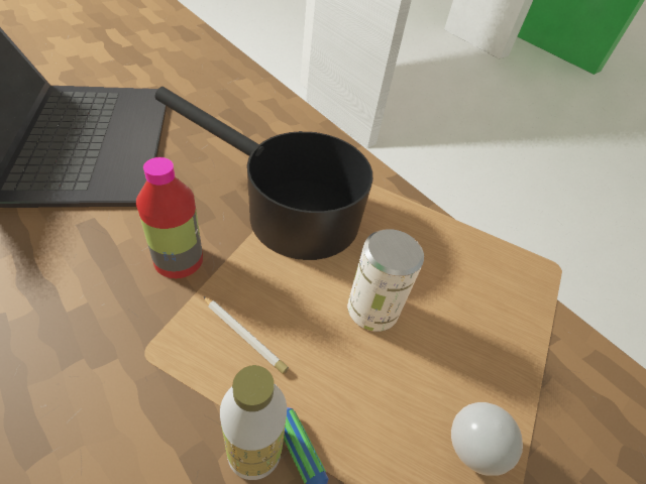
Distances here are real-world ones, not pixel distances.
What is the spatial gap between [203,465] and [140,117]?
0.585 metres

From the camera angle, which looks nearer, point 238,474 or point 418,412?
point 238,474

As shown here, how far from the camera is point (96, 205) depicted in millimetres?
618

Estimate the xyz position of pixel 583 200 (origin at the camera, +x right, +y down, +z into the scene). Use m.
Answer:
(1.075, -0.173, 1.788)

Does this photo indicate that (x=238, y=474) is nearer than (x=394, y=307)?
Yes

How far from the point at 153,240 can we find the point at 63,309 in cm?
13.6

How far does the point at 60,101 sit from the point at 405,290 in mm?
687

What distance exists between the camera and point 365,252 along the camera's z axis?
46.3 centimetres

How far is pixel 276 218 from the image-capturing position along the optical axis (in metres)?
0.550

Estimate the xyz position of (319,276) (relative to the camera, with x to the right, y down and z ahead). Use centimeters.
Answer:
(-0.5, 4.7, 58.4)

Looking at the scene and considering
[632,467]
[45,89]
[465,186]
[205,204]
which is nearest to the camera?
[632,467]

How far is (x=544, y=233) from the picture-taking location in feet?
5.337

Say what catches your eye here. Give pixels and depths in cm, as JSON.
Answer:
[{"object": "pencil", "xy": [247, 336], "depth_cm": 50.3}, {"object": "laptop", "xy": [72, 138], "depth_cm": 69.6}, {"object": "can", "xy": [384, 278], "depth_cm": 45.5}, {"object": "bottle", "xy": [170, 221], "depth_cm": 48.1}]

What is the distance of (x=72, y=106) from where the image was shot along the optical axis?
75.3cm

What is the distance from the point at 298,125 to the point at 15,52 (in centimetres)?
48.6

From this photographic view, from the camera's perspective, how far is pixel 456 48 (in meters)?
2.636

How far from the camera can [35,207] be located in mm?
607

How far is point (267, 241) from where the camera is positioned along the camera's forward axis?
1.955 ft
